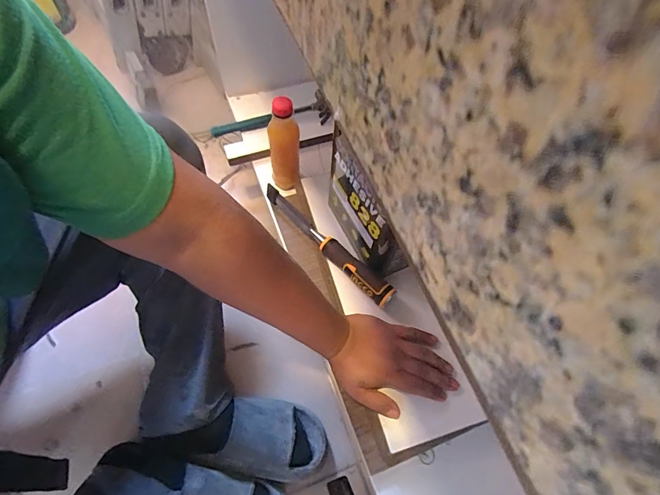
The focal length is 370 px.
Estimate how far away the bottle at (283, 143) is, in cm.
61.1
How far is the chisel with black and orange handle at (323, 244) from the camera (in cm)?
57.1
